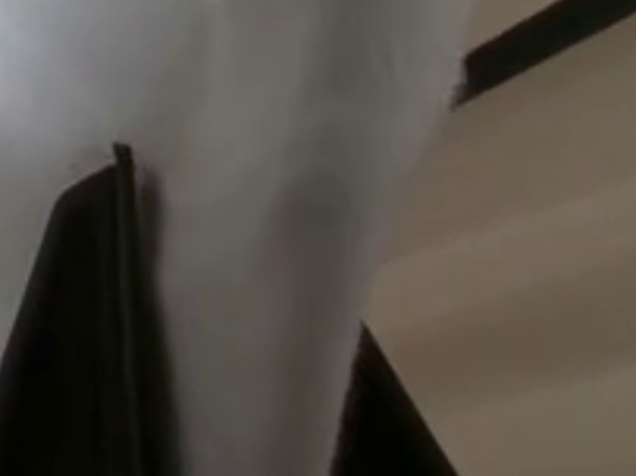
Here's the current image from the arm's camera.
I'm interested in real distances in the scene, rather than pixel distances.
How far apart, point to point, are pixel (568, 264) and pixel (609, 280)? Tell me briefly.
3.3cm
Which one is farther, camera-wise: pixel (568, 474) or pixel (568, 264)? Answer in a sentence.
That's pixel (568, 474).
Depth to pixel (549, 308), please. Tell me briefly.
About 91.8cm.
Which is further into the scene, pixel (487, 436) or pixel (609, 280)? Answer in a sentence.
Pixel (487, 436) is further away.
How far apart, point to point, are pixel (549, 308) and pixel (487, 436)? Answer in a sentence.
It's about 18.4cm.
